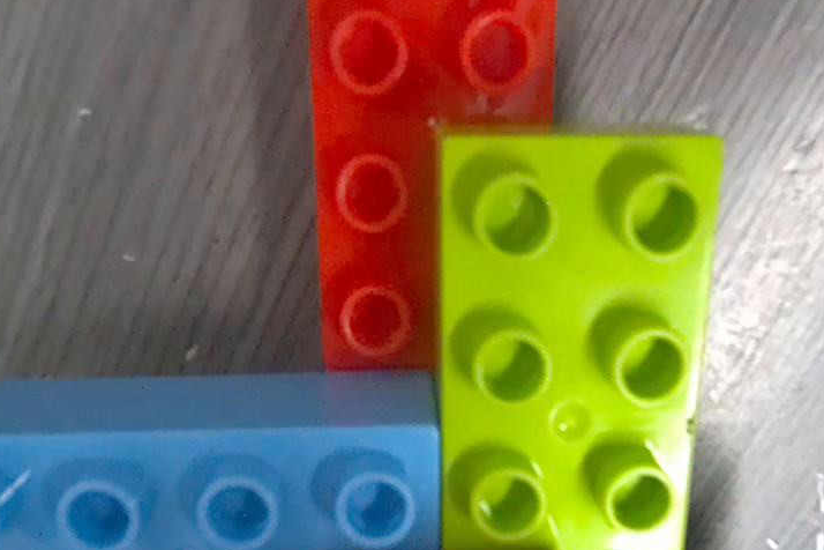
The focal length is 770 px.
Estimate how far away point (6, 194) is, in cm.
11.8
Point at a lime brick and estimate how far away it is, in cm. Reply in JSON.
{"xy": [575, 220], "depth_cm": 8.2}
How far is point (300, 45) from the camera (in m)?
0.115
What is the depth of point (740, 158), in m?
0.123
